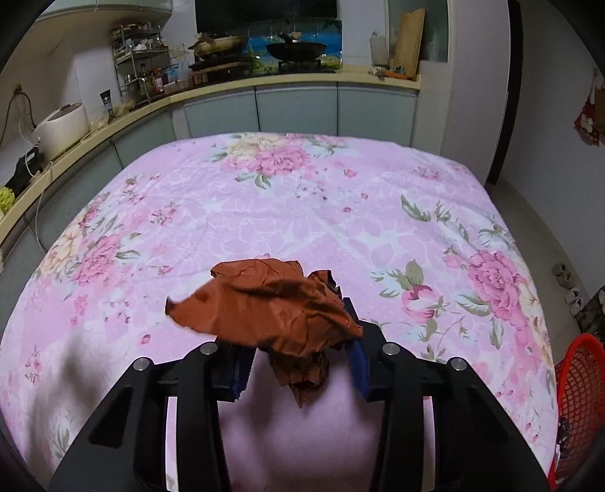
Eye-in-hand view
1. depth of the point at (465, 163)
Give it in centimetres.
76.2 cm
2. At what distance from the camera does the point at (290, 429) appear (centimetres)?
9.8 cm
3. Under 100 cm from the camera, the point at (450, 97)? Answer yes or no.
Yes
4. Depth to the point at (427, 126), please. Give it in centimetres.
80.1 cm
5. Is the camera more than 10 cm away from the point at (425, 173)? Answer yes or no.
Yes
